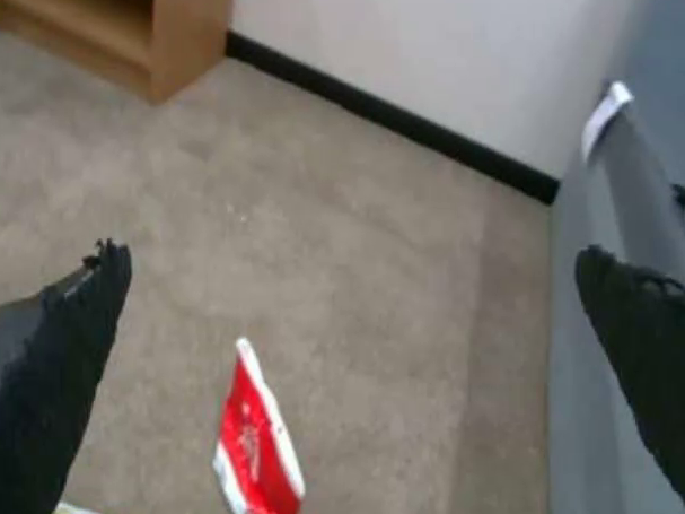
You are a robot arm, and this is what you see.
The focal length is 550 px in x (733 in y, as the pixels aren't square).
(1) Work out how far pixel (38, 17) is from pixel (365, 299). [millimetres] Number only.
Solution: 807
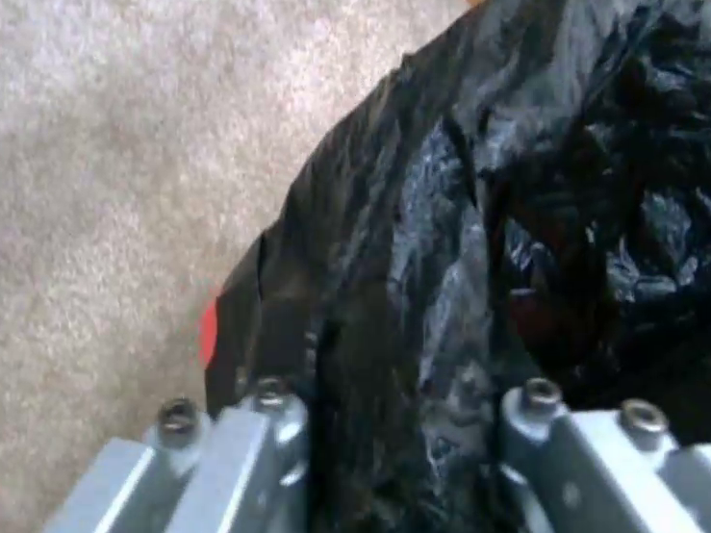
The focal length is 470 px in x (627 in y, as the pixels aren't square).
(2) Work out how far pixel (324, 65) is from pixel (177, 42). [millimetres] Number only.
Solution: 158
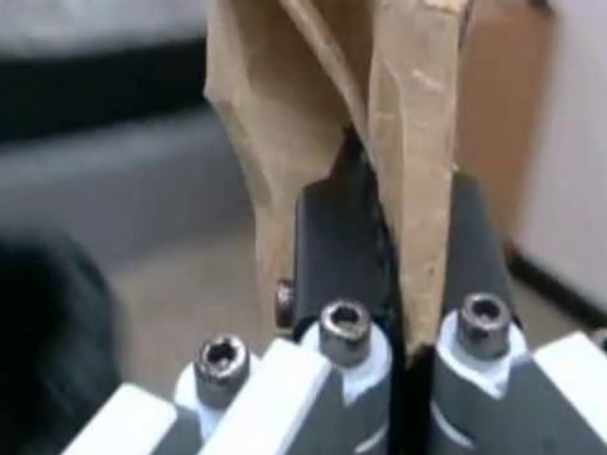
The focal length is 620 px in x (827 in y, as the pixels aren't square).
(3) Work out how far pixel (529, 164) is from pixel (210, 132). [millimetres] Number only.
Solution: 608
